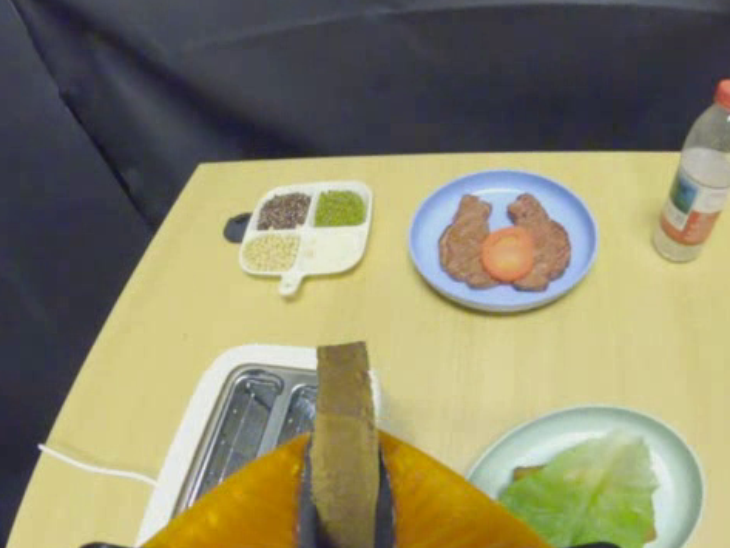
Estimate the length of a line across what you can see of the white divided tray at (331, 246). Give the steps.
Actual size ≈ 15.0 cm
Opposite edges: (244, 238), (366, 238)
Size in pixels = 366 − 244 = 122 px
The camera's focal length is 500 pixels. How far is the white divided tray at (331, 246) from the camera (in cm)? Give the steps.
Depth = focal length × actual size / size in pixels = 500 × 15.0 / 122 = 61.5 cm
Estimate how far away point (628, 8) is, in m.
0.568
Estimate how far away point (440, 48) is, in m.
0.680
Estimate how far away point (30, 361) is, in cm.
73.4
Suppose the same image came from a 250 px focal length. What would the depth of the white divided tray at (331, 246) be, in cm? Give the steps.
Depth = focal length × actual size / size in pixels = 250 × 15.0 / 122 = 30.7 cm
